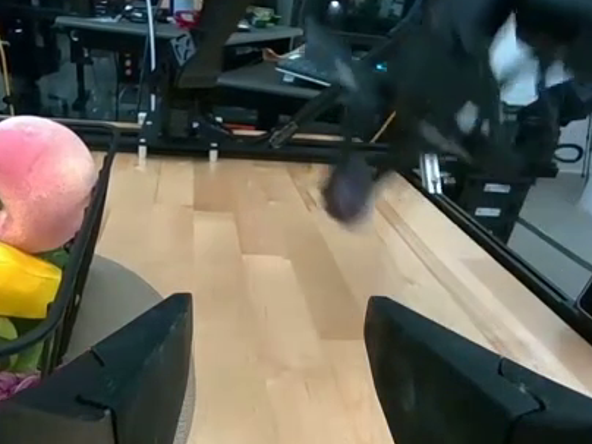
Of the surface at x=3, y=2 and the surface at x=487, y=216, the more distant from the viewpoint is the surface at x=3, y=2.
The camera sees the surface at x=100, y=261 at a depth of 0.445 m.
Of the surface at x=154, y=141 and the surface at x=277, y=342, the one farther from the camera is the surface at x=154, y=141.
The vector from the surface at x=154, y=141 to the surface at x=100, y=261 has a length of 0.327 m.
